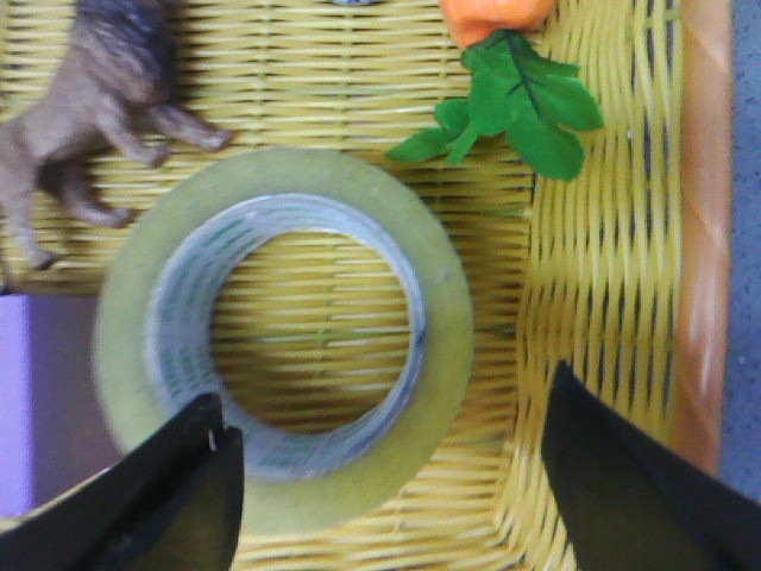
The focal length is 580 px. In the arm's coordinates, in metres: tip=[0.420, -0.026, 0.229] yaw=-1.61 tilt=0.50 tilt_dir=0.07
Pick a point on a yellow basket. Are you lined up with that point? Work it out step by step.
Yellow basket: at (700, 237)
Where the gripper would land: (401, 405)
Offset right in the image ≈ 0.084 m
Offset up in the image ≈ 0.045 m
Image right, in the arm's axes = (cos(yaw), sin(yaw)) = (cos(-1.61), sin(-1.61)) = (-0.039, -0.999)
Image up, in the arm's axes = (-sin(yaw), cos(yaw)) = (0.999, -0.039)
Move = offset right * image right + offset up * image up = 0.084 * (-0.039, -0.999) + 0.045 * (0.999, -0.039) = (0.042, -0.086) m
Target = tip + move = (0.420, -0.026) + (0.042, -0.086) = (0.462, -0.112) m
Distance to move = sqrt(0.042^2 + (-0.086)^2) = 0.096 m
Lined up (within 0.02 m)? 0.096 >= 0.02, so no
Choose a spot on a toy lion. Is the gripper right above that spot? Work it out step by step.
Toy lion: at (108, 83)
Where the gripper would land: (401, 405)
Offset right in the image ≈ -0.103 m
Offset up in the image ≈ 0.113 m
Image right, in the arm's axes = (cos(yaw), sin(yaw)) = (cos(-1.61), sin(-1.61)) = (-0.039, -0.999)
Image up, in the arm's axes = (-sin(yaw), cos(yaw)) = (0.999, -0.039)
Move = offset right * image right + offset up * image up = -0.103 * (-0.039, -0.999) + 0.113 * (0.999, -0.039) = (0.117, 0.098) m
Target = tip + move = (0.420, -0.026) + (0.117, 0.098) = (0.537, 0.072) m
Distance to move = sqrt(0.117^2 + 0.098^2) = 0.153 m
Lined up (within 0.02 m)? 0.153 >= 0.02, so no
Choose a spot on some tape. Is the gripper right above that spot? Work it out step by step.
Tape: at (447, 320)
Where the gripper would land: (401, 405)
Offset right in the image ≈ 0.014 m
Offset up in the image ≈ 0.025 m
Image right, in the arm's axes = (cos(yaw), sin(yaw)) = (cos(-1.61), sin(-1.61)) = (-0.039, -0.999)
Image up, in the arm's axes = (-sin(yaw), cos(yaw)) = (0.999, -0.039)
Move = offset right * image right + offset up * image up = 0.014 * (-0.039, -0.999) + 0.025 * (0.999, -0.039) = (0.024, -0.015) m
Target = tip + move = (0.420, -0.026) + (0.024, -0.015) = (0.444, -0.041) m
Distance to move = sqrt(0.024^2 + (-0.015)^2) = 0.028 m
Lined up (within 0.02 m)? 0.028 >= 0.02, so no
